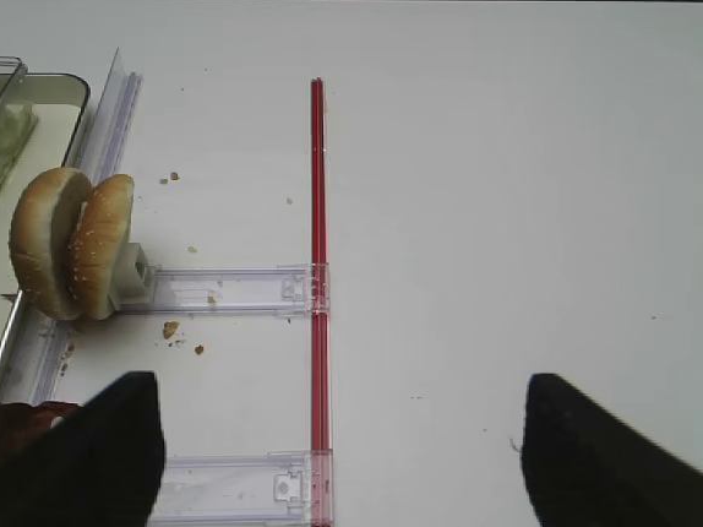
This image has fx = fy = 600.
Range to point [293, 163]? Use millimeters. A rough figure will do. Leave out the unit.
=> 453
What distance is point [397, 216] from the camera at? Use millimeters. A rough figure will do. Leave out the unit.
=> 425
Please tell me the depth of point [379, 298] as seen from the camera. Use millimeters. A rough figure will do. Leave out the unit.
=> 387
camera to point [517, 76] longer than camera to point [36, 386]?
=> yes
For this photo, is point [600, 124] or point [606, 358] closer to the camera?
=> point [606, 358]
